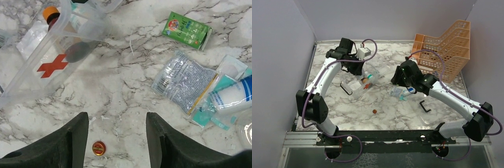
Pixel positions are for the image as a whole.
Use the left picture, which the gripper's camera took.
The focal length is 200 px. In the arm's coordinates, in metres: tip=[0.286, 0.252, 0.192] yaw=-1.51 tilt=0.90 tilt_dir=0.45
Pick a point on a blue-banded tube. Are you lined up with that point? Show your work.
Blue-banded tube: at (246, 90)
Spot straight below the gripper: (166, 96)
Error right in the picture: about 0.101 m
Error up in the picture: about 0.013 m
Picture right, in the arm's axes = (cos(yaw), sin(yaw)) = (cos(-1.51), sin(-1.51)) = (0.061, -0.998)
Picture up, in the arm's axes = (-sin(yaw), cos(yaw)) = (0.998, 0.061)
Move = error right * picture right + error up * picture up = 0.101 * (0.061, -0.998) + 0.013 * (0.998, 0.061) = (0.019, -0.100) m
Goal = tip + move = (0.286, 0.252) + (0.019, -0.100) = (0.305, 0.152) m
Length of the move = sqrt(0.019^2 + (-0.100)^2) = 0.102 m
Lined up (within 0.02 m)? 0.102 >= 0.02, so no
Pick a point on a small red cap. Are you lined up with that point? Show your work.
Small red cap: at (98, 147)
Spot straight below the gripper: (166, 96)
Error right in the picture: about -0.127 m
Error up in the picture: about -0.101 m
Picture right, in the arm's axes = (cos(yaw), sin(yaw)) = (cos(-1.51), sin(-1.51)) = (0.061, -0.998)
Picture up, in the arm's axes = (-sin(yaw), cos(yaw)) = (0.998, 0.061)
Move = error right * picture right + error up * picture up = -0.127 * (0.061, -0.998) + (-0.101) * (0.998, 0.061) = (-0.109, 0.121) m
Goal = tip + move = (0.286, 0.252) + (-0.109, 0.121) = (0.177, 0.373) m
Length of the move = sqrt((-0.109)^2 + 0.121^2) = 0.163 m
Lined up (within 0.02 m)? 0.163 >= 0.02, so no
